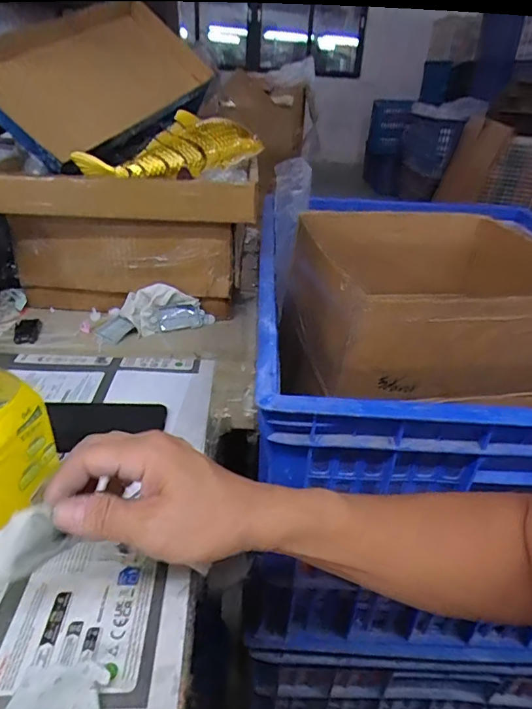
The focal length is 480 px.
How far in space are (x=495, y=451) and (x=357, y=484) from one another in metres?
0.143

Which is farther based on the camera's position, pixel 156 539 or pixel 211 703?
pixel 211 703

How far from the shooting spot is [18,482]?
1.184 feet

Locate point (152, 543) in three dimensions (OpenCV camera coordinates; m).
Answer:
(-0.067, 0.112, 0.282)

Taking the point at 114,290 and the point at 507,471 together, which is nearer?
the point at 507,471

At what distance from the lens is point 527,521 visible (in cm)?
34.6

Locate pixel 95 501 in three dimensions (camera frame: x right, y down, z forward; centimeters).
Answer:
(-10.7, 9.2, 29.8)

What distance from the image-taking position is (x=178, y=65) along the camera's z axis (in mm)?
835

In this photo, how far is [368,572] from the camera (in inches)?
13.41

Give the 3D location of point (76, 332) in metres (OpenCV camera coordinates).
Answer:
(-0.294, -0.034, 0.741)

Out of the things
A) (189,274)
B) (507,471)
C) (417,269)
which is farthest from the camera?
(417,269)

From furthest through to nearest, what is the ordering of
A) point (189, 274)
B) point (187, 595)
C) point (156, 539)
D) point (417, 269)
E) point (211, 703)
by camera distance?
point (211, 703), point (417, 269), point (189, 274), point (187, 595), point (156, 539)

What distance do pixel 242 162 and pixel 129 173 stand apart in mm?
160

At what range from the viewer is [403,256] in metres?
0.779

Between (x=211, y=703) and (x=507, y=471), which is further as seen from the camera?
(x=211, y=703)

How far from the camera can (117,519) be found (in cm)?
28.9

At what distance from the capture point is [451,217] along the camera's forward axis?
2.414 feet

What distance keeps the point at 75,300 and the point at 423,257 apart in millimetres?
577

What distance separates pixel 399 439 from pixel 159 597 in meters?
0.261

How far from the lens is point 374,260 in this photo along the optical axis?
0.783 m

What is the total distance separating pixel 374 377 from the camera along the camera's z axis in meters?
0.531

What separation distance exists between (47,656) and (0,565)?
0.373 feet

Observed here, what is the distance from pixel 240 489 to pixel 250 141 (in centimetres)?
59.6
